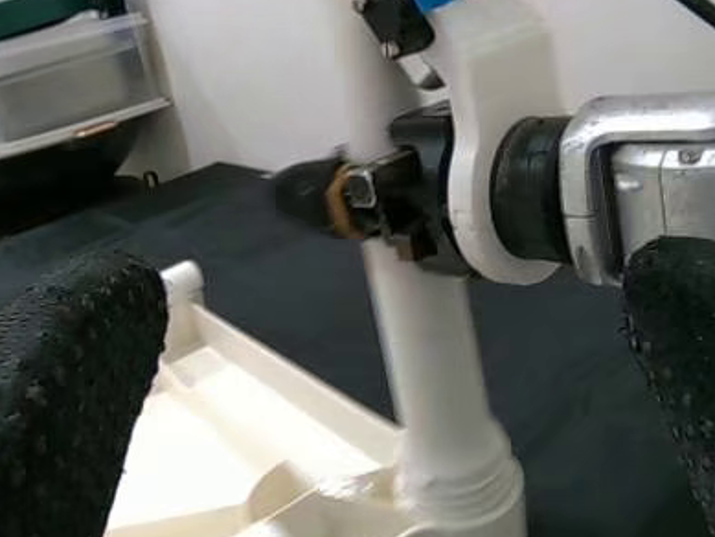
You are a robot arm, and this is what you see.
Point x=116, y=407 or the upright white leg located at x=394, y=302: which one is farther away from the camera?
upright white leg located at x=394, y=302

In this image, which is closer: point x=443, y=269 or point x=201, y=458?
point x=443, y=269

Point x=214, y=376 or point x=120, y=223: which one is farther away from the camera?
point x=120, y=223

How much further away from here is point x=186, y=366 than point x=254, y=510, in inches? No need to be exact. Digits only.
7

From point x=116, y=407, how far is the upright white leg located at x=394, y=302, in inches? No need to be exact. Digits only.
8

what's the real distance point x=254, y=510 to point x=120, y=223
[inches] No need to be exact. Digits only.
22

